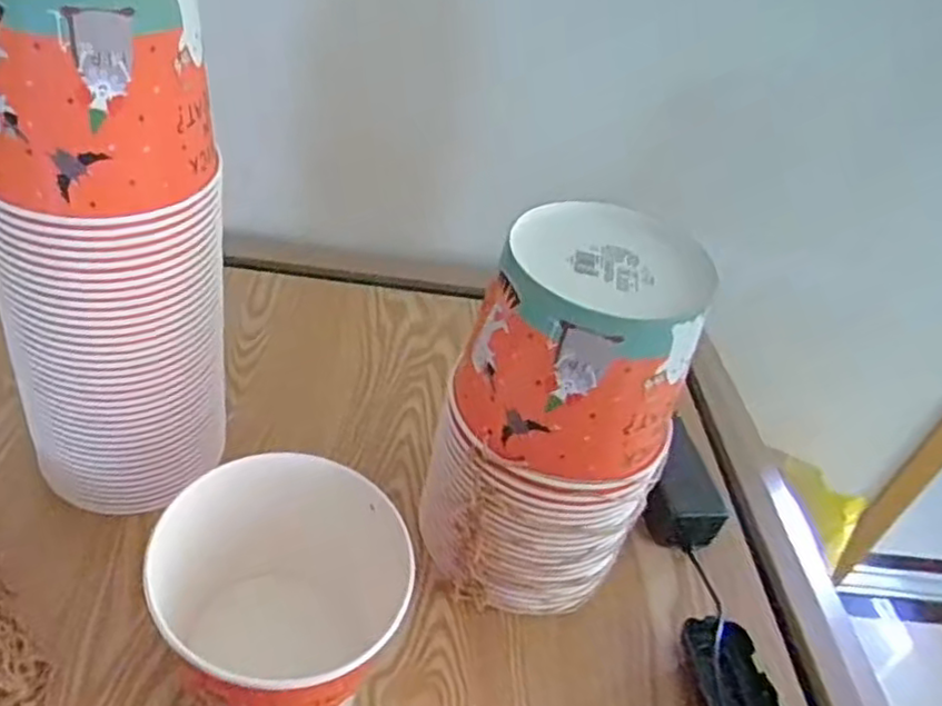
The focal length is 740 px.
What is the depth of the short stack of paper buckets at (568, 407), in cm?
54.1
